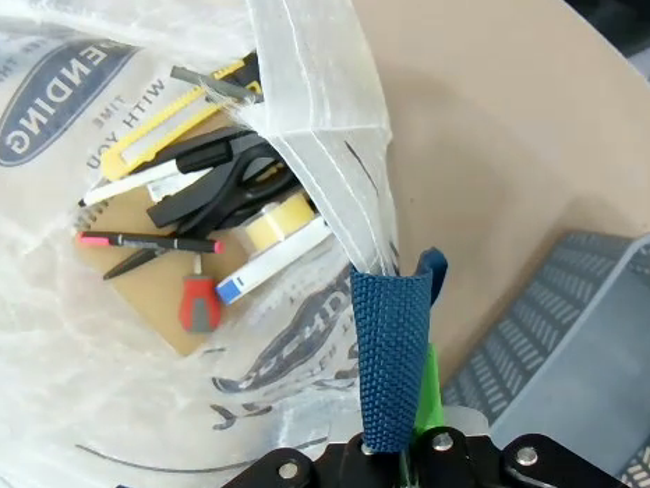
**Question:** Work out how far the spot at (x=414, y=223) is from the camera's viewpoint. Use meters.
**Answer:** The depth is 0.378 m.

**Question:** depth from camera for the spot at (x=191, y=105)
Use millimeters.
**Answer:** 352 mm or so.

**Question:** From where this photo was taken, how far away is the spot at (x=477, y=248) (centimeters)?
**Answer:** 37.8 cm, roughly.

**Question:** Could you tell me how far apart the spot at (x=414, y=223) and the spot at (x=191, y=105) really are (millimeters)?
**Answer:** ~188 mm

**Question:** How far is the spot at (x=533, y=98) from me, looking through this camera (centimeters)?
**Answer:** About 35.8 cm from the camera.

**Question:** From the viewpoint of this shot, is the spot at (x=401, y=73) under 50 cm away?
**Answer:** yes

